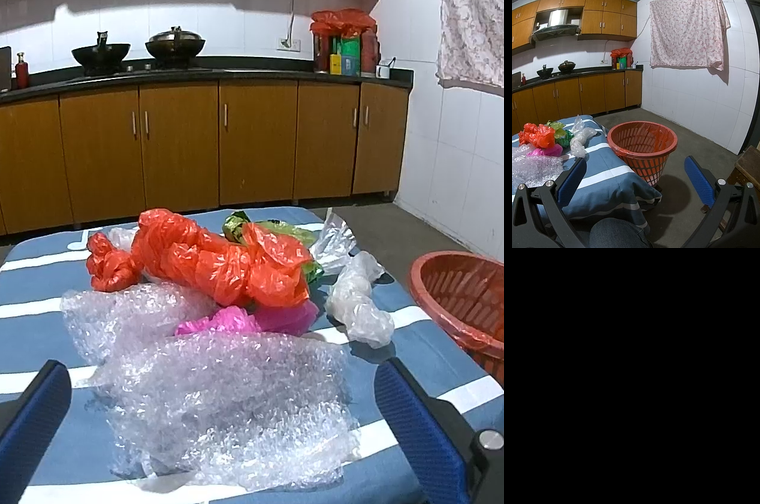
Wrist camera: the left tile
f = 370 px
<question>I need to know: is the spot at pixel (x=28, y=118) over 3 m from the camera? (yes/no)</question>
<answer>No</answer>
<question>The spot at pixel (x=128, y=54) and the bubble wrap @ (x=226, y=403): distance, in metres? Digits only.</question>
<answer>2.16</answer>
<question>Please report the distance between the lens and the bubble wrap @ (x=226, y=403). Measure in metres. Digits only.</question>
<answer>0.23</answer>
